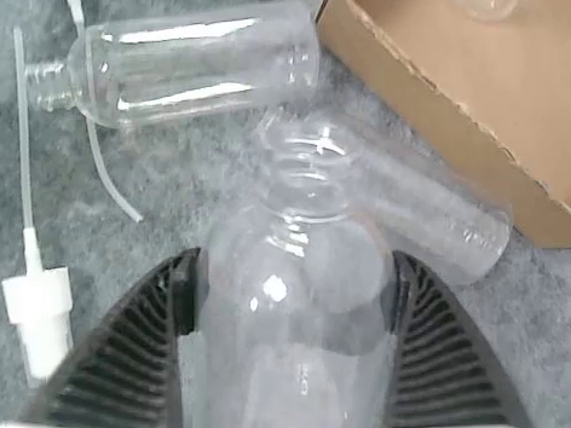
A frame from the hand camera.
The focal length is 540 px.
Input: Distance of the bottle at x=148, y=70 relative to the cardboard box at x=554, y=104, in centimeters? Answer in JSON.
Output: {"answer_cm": 20.4}
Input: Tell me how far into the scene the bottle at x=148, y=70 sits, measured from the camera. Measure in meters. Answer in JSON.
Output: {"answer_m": 0.240}
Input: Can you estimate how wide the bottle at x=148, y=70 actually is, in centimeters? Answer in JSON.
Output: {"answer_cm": 4.7}
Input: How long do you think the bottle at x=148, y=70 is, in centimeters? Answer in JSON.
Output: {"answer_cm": 12.9}
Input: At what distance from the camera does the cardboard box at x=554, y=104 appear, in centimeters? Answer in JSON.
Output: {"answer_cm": 28.5}
